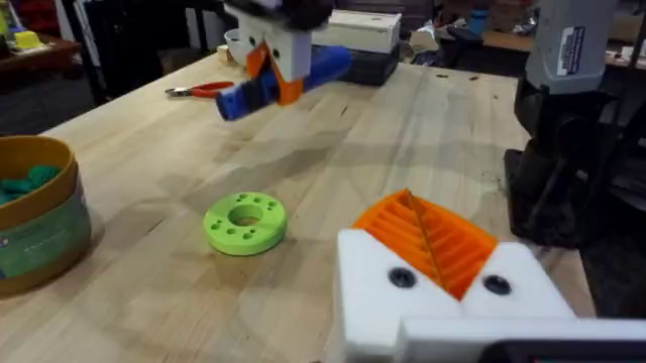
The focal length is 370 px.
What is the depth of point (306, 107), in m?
0.696
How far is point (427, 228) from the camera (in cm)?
14.6
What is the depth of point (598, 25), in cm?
34.1
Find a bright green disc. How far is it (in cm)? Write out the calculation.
Pixel: (245, 220)
Endpoints: (203, 223), (286, 223)
Apparent size = 286 - 203 = 83 px
Real size ≈ 8.7 cm
Depth = focal length · real size / apparent size = 370 · 8.7 / 83 = 38.8 cm
